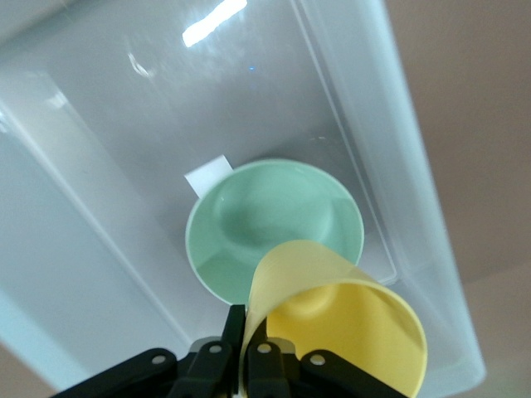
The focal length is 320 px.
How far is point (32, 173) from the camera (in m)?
0.232
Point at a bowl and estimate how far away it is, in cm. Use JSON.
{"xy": [265, 223], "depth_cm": 25.2}
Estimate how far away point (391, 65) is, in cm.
20.5
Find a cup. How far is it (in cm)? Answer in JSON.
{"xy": [356, 332], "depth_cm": 20.6}
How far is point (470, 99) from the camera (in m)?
0.216
